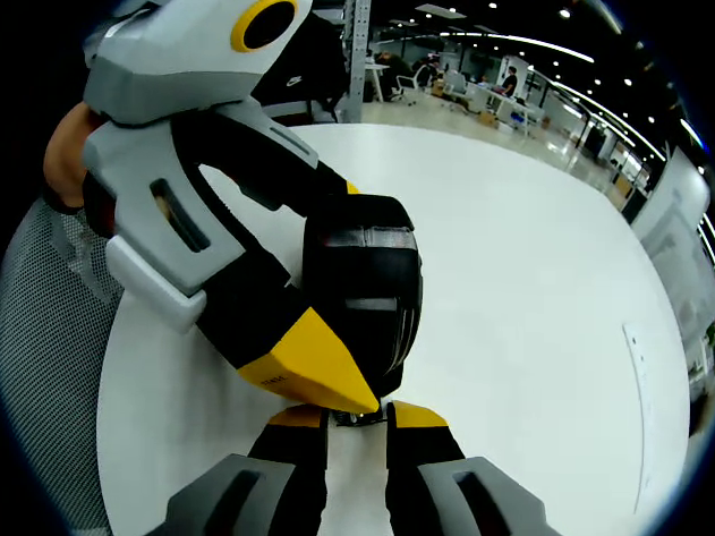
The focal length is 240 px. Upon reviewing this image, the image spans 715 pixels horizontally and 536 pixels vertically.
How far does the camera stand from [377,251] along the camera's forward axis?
77 millimetres

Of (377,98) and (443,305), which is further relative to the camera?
(377,98)

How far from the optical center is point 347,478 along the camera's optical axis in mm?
93

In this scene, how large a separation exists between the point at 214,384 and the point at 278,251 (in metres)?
0.12

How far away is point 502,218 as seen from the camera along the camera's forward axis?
24.5 centimetres

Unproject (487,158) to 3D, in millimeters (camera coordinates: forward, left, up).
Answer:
(366, -240, 209)

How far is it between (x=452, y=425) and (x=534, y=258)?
194 millimetres

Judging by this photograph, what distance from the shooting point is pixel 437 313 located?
0.16 metres

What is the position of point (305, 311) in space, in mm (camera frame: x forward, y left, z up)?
(65, 14, -12)

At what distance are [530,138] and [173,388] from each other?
4.70 m

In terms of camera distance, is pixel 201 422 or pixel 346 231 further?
pixel 201 422

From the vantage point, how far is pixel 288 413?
8.3 cm

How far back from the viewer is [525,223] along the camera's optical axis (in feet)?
0.81

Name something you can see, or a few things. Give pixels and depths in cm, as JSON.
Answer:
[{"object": "case", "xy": [367, 284], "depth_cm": 7.5}]

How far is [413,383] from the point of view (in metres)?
0.13

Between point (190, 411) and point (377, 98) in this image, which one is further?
point (377, 98)

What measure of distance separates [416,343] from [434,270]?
0.07 metres

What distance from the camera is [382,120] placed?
226.6 centimetres
